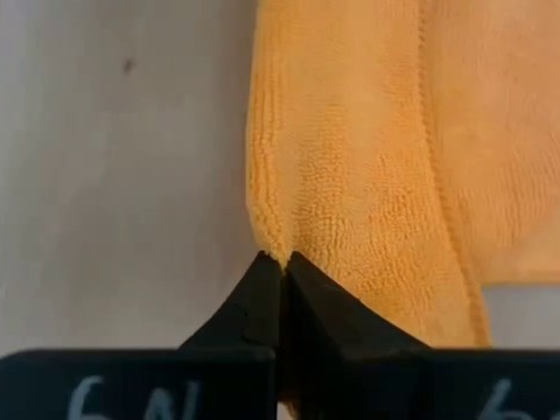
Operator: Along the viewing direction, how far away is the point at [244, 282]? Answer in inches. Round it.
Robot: 3
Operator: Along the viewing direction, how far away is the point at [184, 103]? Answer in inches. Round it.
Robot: 5
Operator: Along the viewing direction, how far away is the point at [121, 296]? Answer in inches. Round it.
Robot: 5
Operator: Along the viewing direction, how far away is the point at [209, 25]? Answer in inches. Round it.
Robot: 6
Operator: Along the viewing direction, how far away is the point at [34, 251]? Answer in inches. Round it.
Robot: 5
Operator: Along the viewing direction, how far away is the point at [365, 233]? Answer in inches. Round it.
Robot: 5
